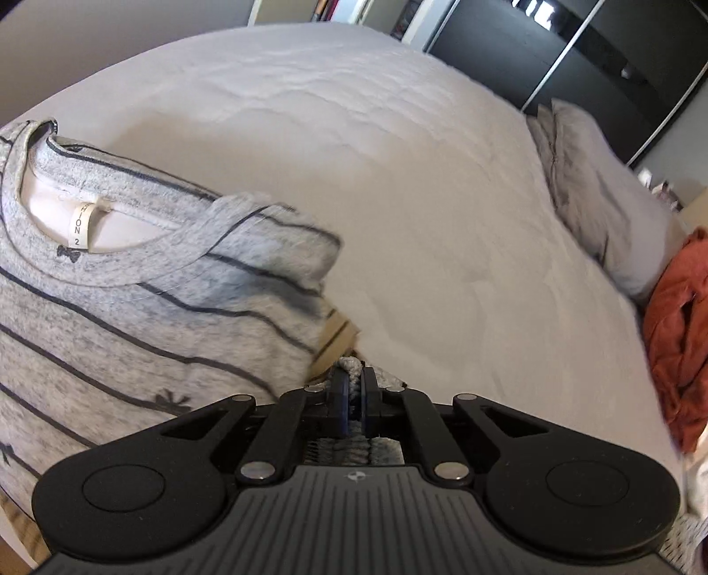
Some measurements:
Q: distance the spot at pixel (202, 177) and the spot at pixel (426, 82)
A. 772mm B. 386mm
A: A.
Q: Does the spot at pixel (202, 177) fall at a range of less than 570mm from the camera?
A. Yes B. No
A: A.
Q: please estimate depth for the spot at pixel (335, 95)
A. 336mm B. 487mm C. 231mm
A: B.
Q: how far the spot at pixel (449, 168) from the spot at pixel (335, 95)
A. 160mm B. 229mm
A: B.
